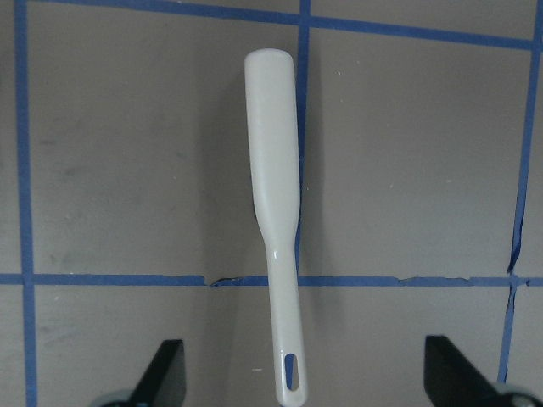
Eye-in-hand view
How far is the handle displaced sideways from the gripper fingers?

Left by 1.5 cm

Tell me the up/down offset of the handle relative to the end effector's line of sight in the wrist image.
Options: down by 13.3 cm | up by 13.3 cm

up by 13.3 cm

Report the distance the handle lies ahead of the fingertips along the gripper's heading.
Options: 16.2 cm | 25.2 cm | 10.4 cm | 6.7 cm

16.2 cm

